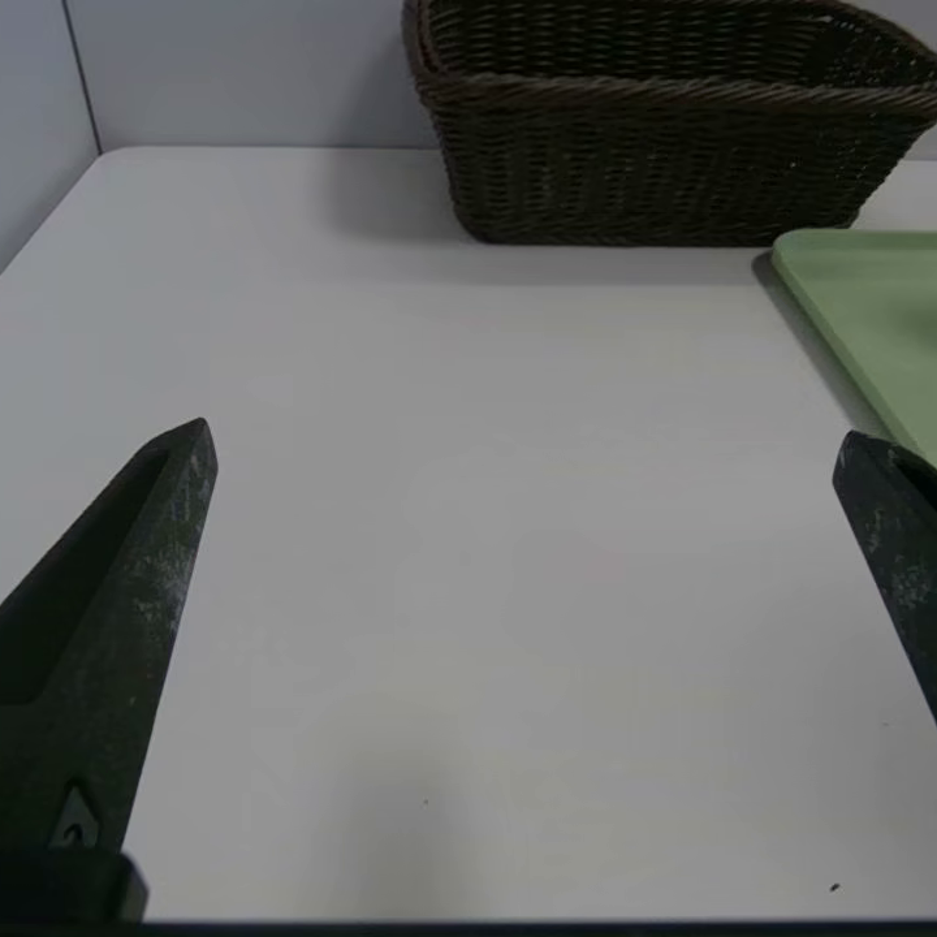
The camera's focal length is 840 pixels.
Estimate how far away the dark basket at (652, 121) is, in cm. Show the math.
True size ≈ 25.5 cm
Edges: (434, 122), (933, 122)
Size in pixels = 933 - 434 = 499 px
Depth = focal length * true size / size in pixels = 840 * 25.5 / 499 = 42.9 cm
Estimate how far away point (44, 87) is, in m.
0.52
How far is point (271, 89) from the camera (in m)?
0.58
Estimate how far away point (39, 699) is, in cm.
7.5
